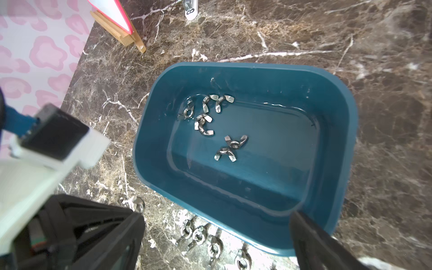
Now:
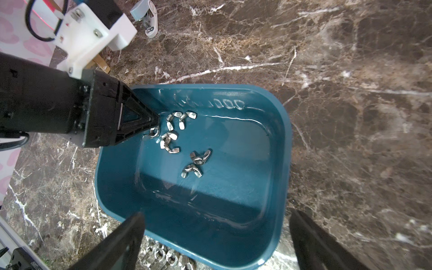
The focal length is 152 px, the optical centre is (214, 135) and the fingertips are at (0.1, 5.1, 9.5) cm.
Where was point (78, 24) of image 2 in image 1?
out of view
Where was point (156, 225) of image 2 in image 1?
[189, 199]
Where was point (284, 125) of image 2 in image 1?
[348, 111]
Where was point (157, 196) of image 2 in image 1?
[187, 176]
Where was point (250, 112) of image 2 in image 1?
[297, 99]
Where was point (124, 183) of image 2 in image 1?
[157, 159]
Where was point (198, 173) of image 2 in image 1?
[232, 156]
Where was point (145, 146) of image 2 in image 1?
[178, 126]
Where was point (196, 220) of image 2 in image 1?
[227, 201]
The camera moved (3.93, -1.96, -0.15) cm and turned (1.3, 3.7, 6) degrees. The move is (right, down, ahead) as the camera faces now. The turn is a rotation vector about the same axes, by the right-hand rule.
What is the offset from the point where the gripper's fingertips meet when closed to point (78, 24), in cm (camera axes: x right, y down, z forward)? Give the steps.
Match in image 1: out of view, so can't triangulate
Depth by eye ≈ 14.4 cm
Right of the camera ≈ -13.0 cm
Down from the camera ≈ -9.9 cm
Offset = (right, down, depth) - fingertips = (-13.0, -9.9, 14.4) - (0.1, 5.1, 9.5) = (-13.1, -15.0, 4.9) cm
Between the fingers? no
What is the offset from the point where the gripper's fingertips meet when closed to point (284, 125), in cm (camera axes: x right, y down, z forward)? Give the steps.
Match in image 1: (348, 111)
Lens distortion: small
With the camera's turn undone = (348, 111) rotated by (-1.3, -3.7, -6) degrees = (328, 103)
Shift in x = 328 - 284 = 44 px
Pixels from centre = 328 - 214 = 114 px
Depth = (focal length * move right - pixels from centre * move ahead) / shift = (152 * 3.93 - 114 * (-0.15)) / 44 = (597.36 - (-17.1)) / 44 = 614.46 / 44 = 14.0 cm
Right of the camera = (x - centre x) * depth / focal length = (284 - 214) * 14.0 / 152 = 6.4 cm
Down from the camera = (y - centre y) * depth / focal length = (125 - 135) * 14.0 / 152 = -0.9 cm
Offset = (right, down, depth) - fingertips = (6.4, -0.9, 14.0) - (0.1, 5.1, 9.5) = (6.3, -6.0, 4.5) cm
Between the fingers? no
